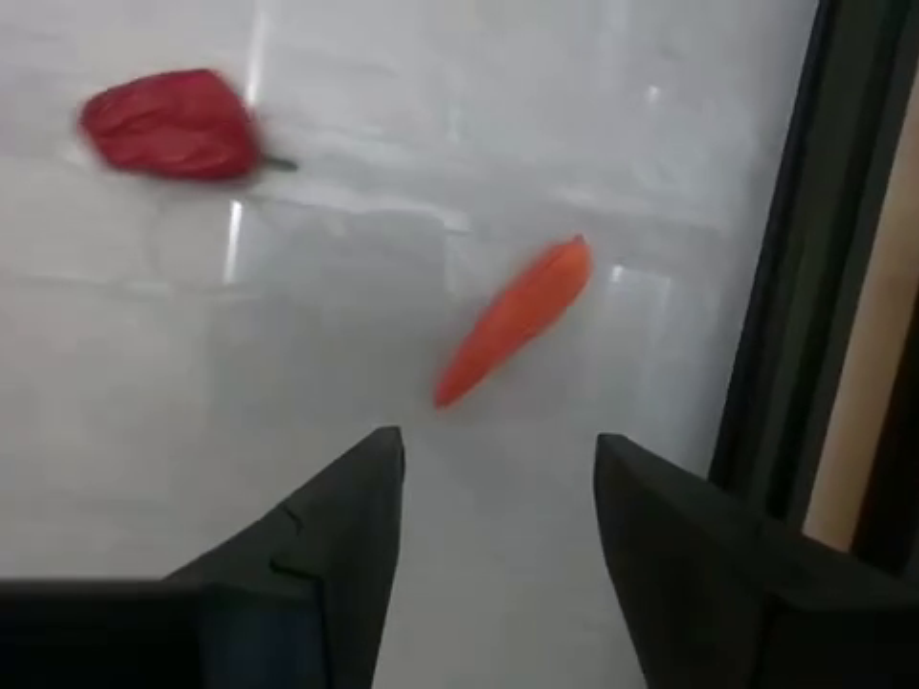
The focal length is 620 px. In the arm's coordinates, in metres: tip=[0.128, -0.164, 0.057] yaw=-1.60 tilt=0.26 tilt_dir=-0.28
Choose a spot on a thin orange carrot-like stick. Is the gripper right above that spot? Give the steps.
Thin orange carrot-like stick: pixel (512, 322)
Where the gripper would land: (474, 391)
Error right in the picture ≈ 0.009 m
Error up in the picture ≈ 0.018 m
Picture right, in the arm's axes = (cos(yaw), sin(yaw)) = (cos(-1.60), sin(-1.60)) = (-0.029, -1.000)
Picture up, in the arm's axes = (-sin(yaw), cos(yaw)) = (1.000, -0.029)
Move = error right · picture right + error up · picture up = 0.009 · (-0.029, -1.000) + 0.018 · (1.000, -0.029) = (0.018, -0.010) m
New position = tip + move = (0.128, -0.164) + (0.018, -0.010) = (0.146, -0.174) m
Distance to move = √(0.018² + (-0.010)²) = 0.021 m
Lined up (within 0.02 m)? 0.021 ≥ 0.02, so no
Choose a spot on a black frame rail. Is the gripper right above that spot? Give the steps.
Black frame rail: pixel (808, 268)
Where the gripper would land: (474, 391)
Error right in the picture ≈ 0.089 m
Error up in the picture ≈ 0.034 m
Picture right, in the arm's axes = (cos(yaw), sin(yaw)) = (cos(-1.60), sin(-1.60)) = (-0.029, -1.000)
Picture up, in the arm's axes = (-sin(yaw), cos(yaw)) = (1.000, -0.029)
Move = error right · picture right + error up · picture up = 0.089 · (-0.029, -1.000) + 0.034 · (1.000, -0.029) = (0.031, -0.090) m
New position = tip + move = (0.128, -0.164) + (0.031, -0.090) = (0.159, -0.254) m
Distance to move = √(0.031² + (-0.090)²) = 0.095 m
Lined up (within 0.02 m)? 0.095 ≥ 0.02, so no
